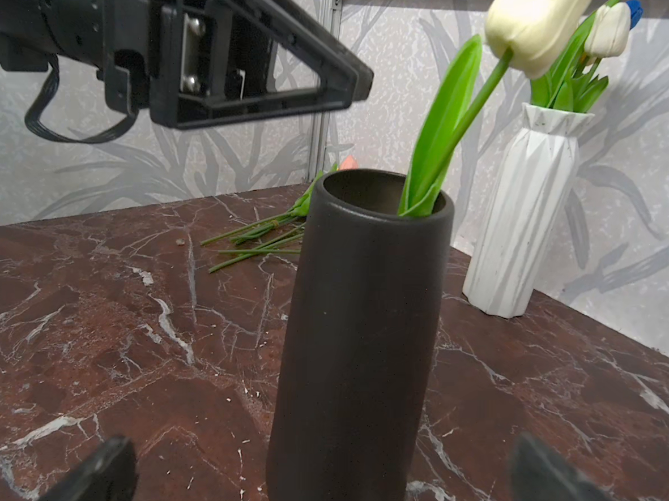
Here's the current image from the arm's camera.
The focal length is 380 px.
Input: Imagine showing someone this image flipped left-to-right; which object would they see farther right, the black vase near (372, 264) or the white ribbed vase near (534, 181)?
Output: the black vase
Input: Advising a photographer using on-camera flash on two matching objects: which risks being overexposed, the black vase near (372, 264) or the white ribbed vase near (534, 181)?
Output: the black vase
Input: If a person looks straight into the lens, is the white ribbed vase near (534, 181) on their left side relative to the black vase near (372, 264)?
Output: yes
